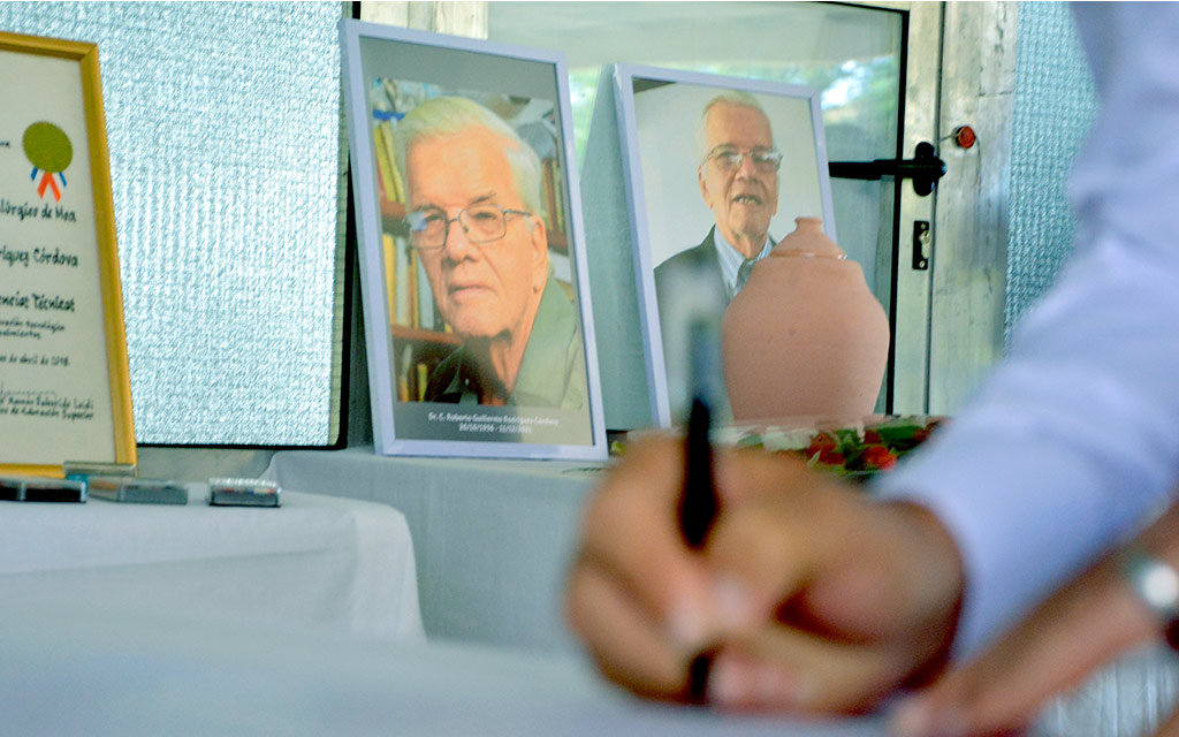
(1) Width across the clay pitcher located at column 804, row 335, please. In feet, please. Digits only.
Solution: 0.7
(2) Could you estimate how far the framed portrait photograph located at column 471, row 247 is from the camera? In feet, please. Digits only.
Solution: 6.4
